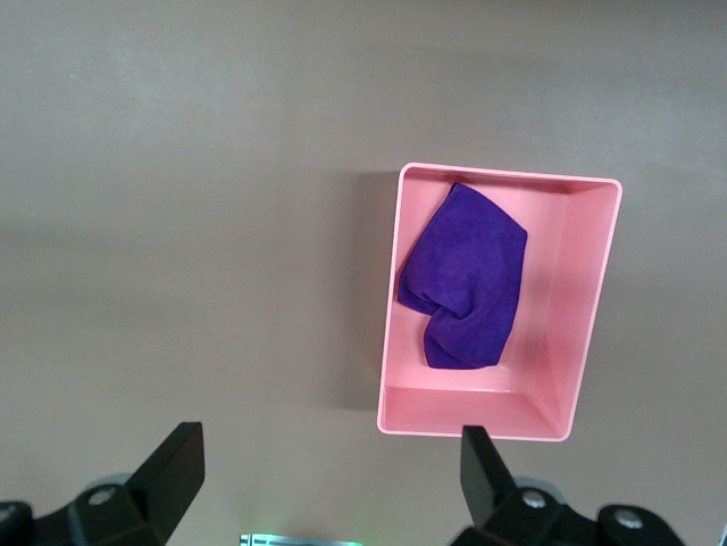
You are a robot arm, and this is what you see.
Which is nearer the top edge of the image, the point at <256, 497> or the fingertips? the fingertips
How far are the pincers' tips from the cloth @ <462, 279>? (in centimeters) 42.4 centimetres
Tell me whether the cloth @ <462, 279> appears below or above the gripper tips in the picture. above
